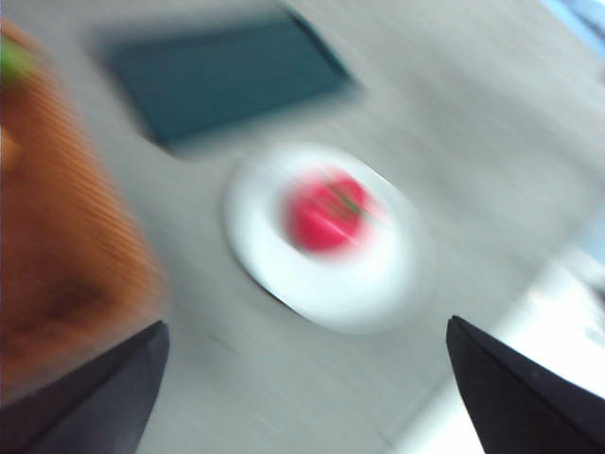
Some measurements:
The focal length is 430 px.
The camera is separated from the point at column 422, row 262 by 17.7 in.
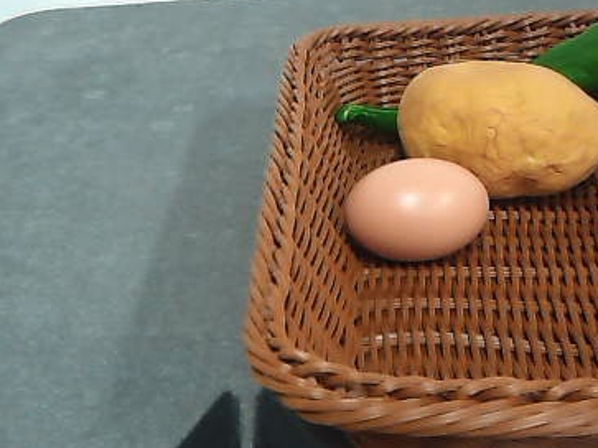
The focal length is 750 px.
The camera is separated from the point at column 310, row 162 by 12.9 in.
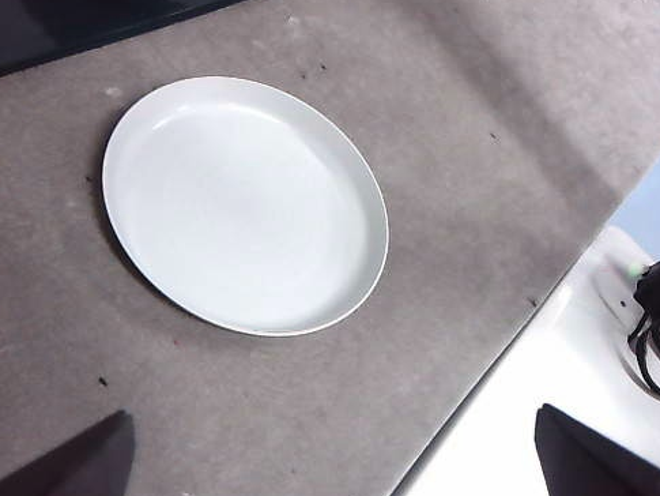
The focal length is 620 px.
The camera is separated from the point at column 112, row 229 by 14.3 in.
